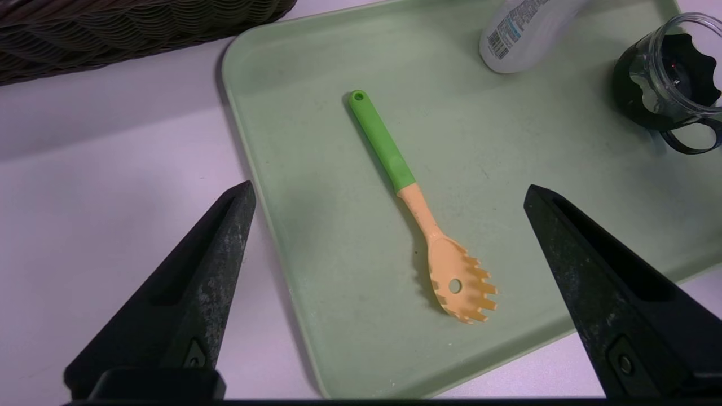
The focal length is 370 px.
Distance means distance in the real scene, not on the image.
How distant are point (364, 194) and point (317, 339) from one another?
9.9cm

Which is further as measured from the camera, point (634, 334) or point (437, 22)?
point (437, 22)

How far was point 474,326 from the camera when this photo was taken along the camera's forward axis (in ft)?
0.81

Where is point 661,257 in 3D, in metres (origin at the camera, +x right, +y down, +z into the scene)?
(0.234, 0.041, 0.278)

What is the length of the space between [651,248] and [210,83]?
35.0 centimetres

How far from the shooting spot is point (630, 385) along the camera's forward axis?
0.251 feet

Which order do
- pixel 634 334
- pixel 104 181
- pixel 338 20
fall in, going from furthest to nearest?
pixel 338 20 → pixel 104 181 → pixel 634 334

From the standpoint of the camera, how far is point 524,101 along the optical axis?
11.14 inches

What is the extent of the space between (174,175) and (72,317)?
0.10 meters

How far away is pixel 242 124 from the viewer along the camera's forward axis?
24.2 centimetres

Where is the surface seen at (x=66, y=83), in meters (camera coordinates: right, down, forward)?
(-0.192, -0.080, 0.234)

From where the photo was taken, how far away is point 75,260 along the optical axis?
0.713 ft

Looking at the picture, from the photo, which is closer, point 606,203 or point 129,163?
point 129,163

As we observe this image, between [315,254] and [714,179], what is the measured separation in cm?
33.4

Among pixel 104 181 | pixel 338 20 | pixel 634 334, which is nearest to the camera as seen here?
pixel 634 334

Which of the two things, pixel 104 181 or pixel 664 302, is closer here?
pixel 664 302

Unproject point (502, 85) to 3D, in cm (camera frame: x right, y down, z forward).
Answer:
(11.1, -9.3, 28.2)

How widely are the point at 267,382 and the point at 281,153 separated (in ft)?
0.48

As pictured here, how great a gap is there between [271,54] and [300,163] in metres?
0.08

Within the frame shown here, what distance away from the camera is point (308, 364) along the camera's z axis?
228mm

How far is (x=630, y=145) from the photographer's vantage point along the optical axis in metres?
0.29

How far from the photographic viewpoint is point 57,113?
0.755 feet

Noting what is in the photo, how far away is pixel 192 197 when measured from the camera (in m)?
0.23
